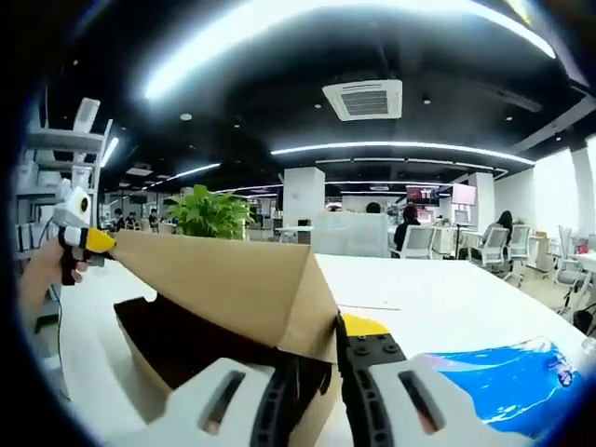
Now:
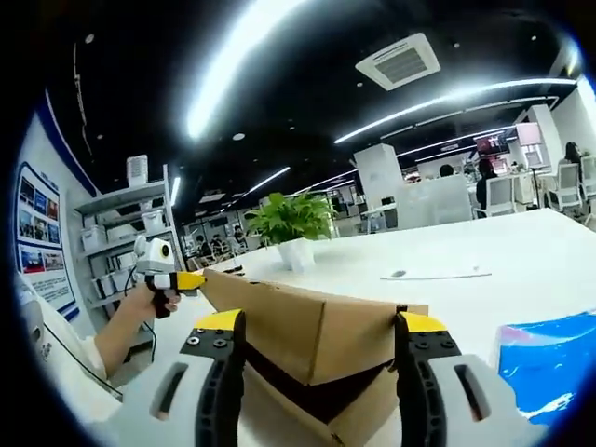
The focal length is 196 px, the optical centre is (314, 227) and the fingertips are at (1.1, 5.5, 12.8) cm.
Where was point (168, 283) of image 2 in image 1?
[77, 239]
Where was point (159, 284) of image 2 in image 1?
[69, 239]
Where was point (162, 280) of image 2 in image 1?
[73, 235]
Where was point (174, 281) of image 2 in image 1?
[84, 239]
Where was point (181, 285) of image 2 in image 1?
[89, 245]
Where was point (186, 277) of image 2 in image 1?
[97, 236]
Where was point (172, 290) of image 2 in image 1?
[80, 249]
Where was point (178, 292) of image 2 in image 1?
[85, 257]
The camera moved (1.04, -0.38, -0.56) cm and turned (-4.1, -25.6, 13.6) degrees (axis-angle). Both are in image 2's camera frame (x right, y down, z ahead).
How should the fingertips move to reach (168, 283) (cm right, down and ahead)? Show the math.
Match in image 1: (77, 239)
Lens distortion: too large to triangulate
Depth ≈ 22.6 cm
Right of the camera ≈ -22.1 cm
Down from the camera ≈ 8.5 cm
From the fingertips = (right, down, depth) - fingertips = (-22.1, 8.5, 22.6) - (1.1, 5.5, 12.8) = (-23.2, 3.0, 9.8) cm
Is that point where the fingertips would close? no
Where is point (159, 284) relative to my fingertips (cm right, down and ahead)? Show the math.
Match in image 1: (69, 239)
Lens distortion: too large to triangulate
Depth ≈ 22.2 cm
Right of the camera ≈ -23.8 cm
Down from the camera ≈ 8.8 cm
From the fingertips = (right, down, depth) - fingertips = (-23.8, 8.8, 22.2) - (1.1, 5.5, 12.8) = (-24.9, 3.3, 9.4) cm
Is that point where the fingertips would close? no
